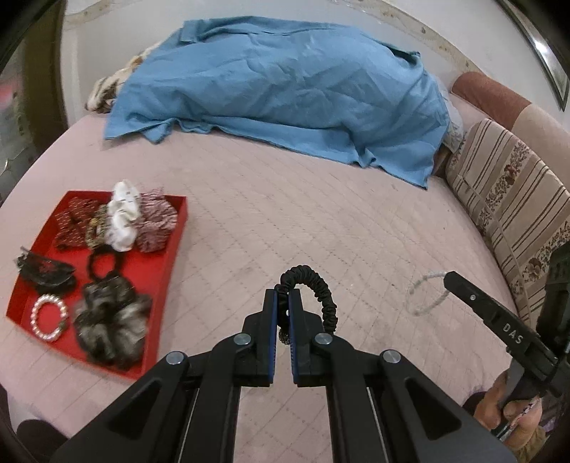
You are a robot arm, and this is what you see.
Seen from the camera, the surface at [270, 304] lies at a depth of 4.0 inches.
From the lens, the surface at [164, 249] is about 9.7 inches away.
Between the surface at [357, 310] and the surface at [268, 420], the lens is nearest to the surface at [268, 420].
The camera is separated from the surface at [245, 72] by 16.3 inches.
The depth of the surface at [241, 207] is 13.0 inches.
